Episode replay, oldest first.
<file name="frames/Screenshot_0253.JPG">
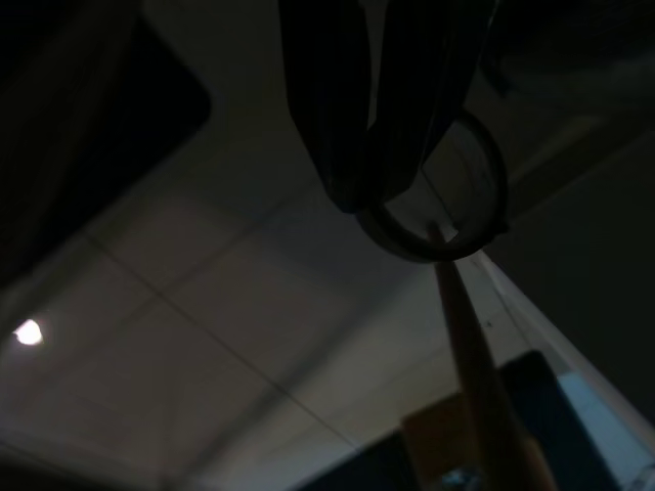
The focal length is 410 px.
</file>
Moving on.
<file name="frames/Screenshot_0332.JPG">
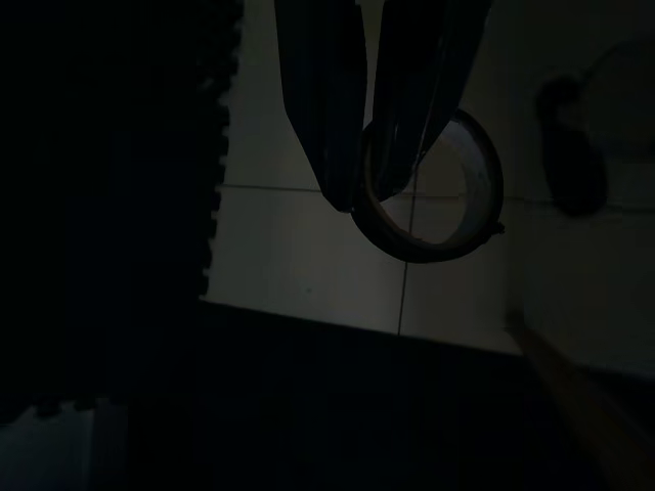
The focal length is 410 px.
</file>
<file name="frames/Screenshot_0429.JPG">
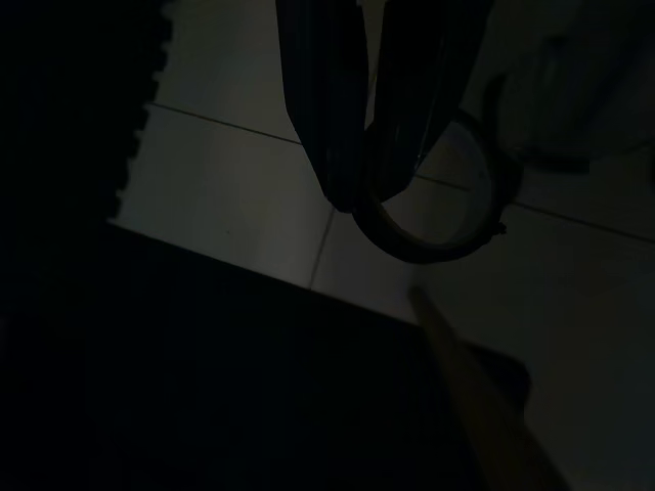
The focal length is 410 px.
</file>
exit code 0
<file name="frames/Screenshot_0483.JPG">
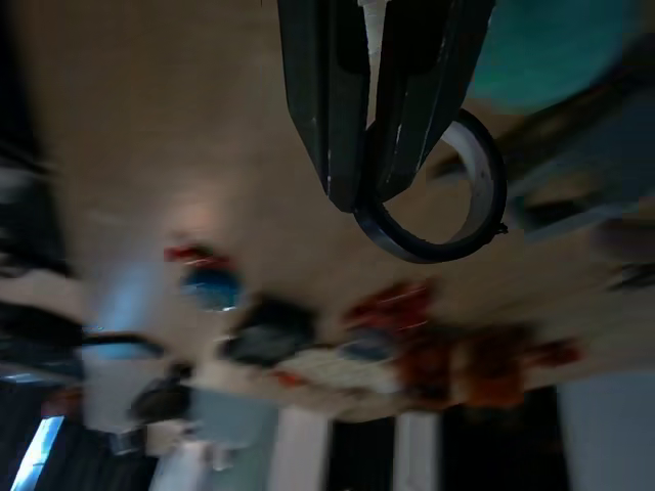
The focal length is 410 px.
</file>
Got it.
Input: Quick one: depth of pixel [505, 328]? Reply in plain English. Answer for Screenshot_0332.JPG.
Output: Approximately 63.8 cm.
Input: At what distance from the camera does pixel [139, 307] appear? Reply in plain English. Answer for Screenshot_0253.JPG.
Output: Pixel [139, 307] sits about 91.1 cm away.
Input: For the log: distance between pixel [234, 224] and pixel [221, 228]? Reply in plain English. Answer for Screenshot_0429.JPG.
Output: My estimate is 2.8 cm.
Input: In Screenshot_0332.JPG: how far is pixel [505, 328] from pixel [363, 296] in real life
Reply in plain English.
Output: Roughly 23.9 cm.
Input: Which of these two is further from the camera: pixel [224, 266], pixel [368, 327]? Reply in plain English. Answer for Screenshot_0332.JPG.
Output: pixel [224, 266]
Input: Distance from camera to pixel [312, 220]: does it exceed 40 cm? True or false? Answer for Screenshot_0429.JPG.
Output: true
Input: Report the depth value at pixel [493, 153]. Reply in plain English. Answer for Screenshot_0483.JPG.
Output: Estimated at 10.1 cm.
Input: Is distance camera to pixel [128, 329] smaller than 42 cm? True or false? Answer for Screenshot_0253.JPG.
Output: false
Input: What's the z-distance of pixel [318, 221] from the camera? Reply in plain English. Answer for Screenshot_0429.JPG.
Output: Somewhere near 71.0 cm.
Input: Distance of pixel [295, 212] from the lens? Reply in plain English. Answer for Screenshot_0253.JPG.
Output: 84.8 cm.
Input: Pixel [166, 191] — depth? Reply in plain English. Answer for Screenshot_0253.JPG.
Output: 79.9 cm from the camera.
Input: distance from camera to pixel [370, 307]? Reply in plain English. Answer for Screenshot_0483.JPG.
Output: It's 48.1 cm away.
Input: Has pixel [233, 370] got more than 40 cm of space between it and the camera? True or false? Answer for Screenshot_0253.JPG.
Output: true
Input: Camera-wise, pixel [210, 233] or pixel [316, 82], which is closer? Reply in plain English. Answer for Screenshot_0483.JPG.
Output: That's pixel [316, 82].
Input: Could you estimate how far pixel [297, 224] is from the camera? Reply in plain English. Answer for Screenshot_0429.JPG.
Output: That's 71.8 cm.
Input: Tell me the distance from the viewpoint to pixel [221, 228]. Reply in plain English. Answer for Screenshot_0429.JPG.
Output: Depth: 75.3 cm.
